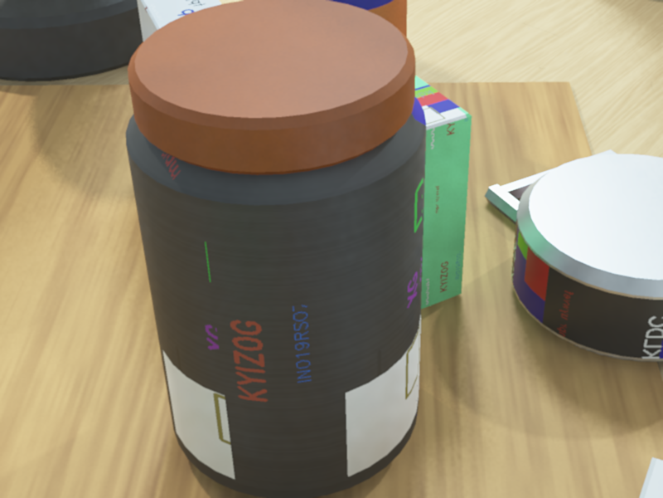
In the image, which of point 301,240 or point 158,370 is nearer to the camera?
point 301,240

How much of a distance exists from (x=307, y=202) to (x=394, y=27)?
2.29 inches

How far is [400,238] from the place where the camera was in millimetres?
265

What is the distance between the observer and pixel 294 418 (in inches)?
11.06

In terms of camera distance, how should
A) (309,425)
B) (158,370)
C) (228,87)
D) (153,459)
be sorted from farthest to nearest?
1. (158,370)
2. (153,459)
3. (309,425)
4. (228,87)

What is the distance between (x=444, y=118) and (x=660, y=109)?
201mm

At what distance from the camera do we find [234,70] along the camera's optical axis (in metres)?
0.25

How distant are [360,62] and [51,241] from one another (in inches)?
8.16

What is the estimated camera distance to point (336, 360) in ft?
0.89

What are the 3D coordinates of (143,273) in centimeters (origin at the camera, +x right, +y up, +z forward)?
(-7.2, -0.9, 39.9)

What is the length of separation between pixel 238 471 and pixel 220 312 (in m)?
0.06

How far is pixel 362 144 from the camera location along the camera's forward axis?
243 millimetres

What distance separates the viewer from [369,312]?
269 mm

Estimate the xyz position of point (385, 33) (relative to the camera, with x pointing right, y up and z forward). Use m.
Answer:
(0.014, 0.055, 0.266)

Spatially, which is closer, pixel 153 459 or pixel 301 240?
pixel 301 240

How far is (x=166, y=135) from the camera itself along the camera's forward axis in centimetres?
24.3

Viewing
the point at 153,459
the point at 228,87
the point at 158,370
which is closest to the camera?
the point at 228,87

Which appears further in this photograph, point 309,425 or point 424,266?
point 424,266

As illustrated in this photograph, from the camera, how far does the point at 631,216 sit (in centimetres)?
36.0

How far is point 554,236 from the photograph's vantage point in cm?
35.1

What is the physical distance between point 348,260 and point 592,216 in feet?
0.45

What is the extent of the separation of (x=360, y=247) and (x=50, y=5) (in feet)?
1.10

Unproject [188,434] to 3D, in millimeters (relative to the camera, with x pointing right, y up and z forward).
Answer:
(-42, -54, 305)
